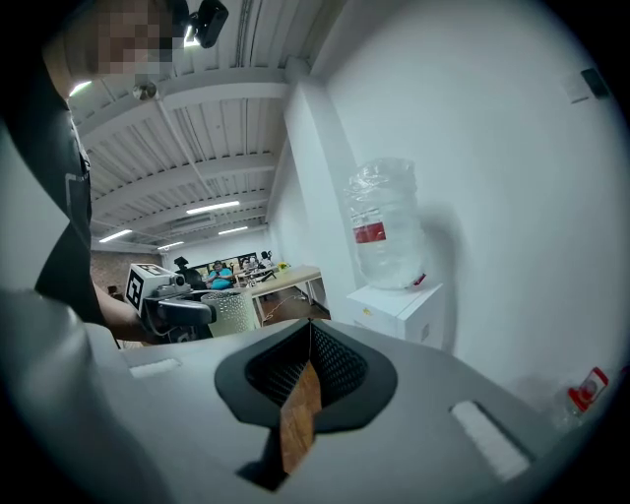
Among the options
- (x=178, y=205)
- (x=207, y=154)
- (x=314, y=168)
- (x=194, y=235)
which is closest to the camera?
(x=314, y=168)

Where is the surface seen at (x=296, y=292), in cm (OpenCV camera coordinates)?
(-42.6, 105.3, 345.5)

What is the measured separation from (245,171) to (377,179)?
275.9 cm

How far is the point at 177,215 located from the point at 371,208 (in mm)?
4886

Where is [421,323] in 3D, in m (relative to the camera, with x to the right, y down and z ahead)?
(0.345, 0.241, 0.389)

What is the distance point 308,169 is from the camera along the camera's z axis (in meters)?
1.106

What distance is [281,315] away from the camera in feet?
8.005

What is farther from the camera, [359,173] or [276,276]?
[276,276]

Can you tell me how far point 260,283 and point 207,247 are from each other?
383.2 centimetres

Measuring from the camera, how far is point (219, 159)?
2.152m

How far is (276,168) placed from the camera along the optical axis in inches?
98.34

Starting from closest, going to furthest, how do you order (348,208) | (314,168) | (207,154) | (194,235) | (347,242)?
(348,208) < (347,242) < (314,168) < (207,154) < (194,235)

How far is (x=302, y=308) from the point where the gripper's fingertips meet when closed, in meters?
2.639

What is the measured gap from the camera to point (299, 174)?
1.288 m

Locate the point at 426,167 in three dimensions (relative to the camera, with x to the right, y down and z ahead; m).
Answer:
(0.512, -0.370, 0.535)

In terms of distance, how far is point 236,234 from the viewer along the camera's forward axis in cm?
463.0

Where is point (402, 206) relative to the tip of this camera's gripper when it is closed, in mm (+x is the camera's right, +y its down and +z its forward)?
(268, -180, 292)

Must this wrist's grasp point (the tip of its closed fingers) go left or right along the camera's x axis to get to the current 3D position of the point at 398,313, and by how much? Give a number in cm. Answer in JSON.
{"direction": "right", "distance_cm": 25.2}

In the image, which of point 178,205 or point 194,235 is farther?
point 194,235

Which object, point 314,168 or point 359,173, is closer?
point 359,173

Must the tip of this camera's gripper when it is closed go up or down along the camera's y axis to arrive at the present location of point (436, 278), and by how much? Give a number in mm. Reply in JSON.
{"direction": "down", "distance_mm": 88}

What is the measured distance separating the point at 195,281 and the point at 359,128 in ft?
6.037

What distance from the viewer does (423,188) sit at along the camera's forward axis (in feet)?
1.877

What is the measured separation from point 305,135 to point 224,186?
9.958 ft

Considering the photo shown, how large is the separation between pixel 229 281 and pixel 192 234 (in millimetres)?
2452

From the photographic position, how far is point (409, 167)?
380 millimetres

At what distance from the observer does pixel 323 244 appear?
115.9 cm
